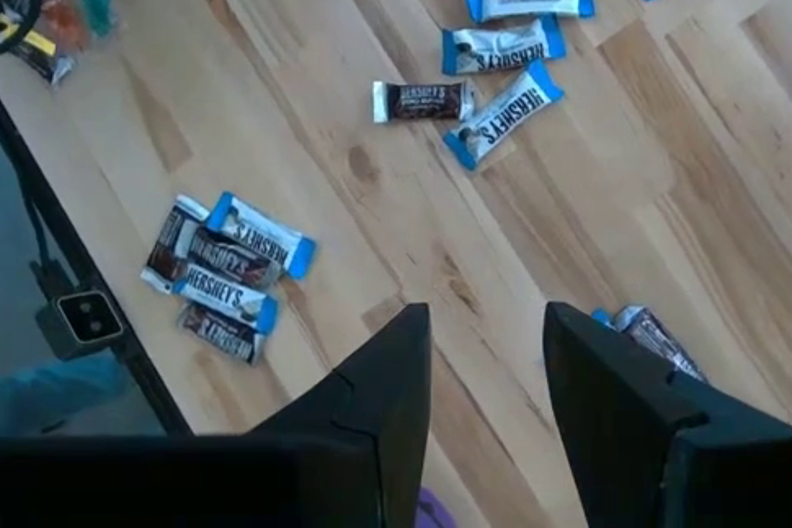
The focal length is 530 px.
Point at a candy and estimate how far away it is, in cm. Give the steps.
Location: (479, 51)
Edge pixels: (443, 54), (562, 37)
Size in pixels = sqrt((562 - 443)^2 + (54 - 37)^2) = 120 px
Actual size ≈ 8.8 cm
Depth = focal length * actual size / size in pixels = 530 * 8.8 / 120 = 38.9 cm
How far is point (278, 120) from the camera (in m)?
0.43
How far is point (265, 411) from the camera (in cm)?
44.0
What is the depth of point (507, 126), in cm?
38.9
